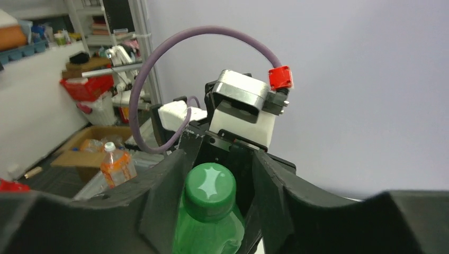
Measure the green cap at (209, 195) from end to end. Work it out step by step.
Real size: about 3.4 cm
Edge pixels: (207, 221), (212, 163)
Size in the image = sqrt((212 - 207)^2 + (221 - 163)^2) = 58 px
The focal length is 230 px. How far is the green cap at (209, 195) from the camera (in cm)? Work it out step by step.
Depth = focal length * real size / size in the image = 230 * 3.4 / 58 = 13.5 cm
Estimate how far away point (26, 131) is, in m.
2.03
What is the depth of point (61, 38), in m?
2.25
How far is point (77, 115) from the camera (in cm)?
249.2
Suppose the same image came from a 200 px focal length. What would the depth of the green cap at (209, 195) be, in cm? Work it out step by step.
Depth = focal length * real size / size in the image = 200 * 3.4 / 58 = 11.7 cm
